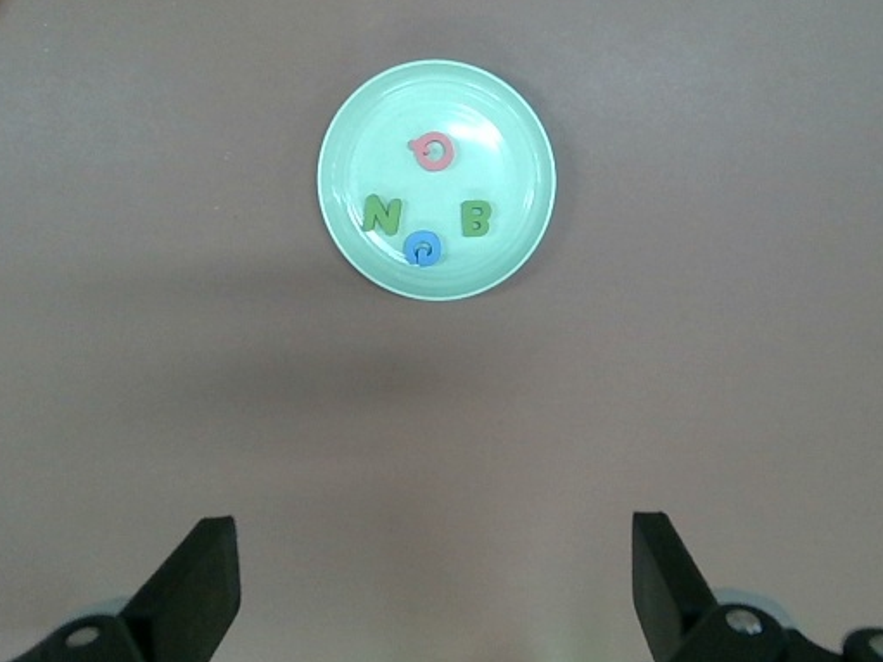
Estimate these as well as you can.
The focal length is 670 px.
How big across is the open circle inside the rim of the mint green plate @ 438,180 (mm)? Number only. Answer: 186
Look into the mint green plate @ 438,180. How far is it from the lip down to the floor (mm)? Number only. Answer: 20
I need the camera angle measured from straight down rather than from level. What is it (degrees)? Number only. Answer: 15
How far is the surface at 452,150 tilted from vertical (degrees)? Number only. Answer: 89
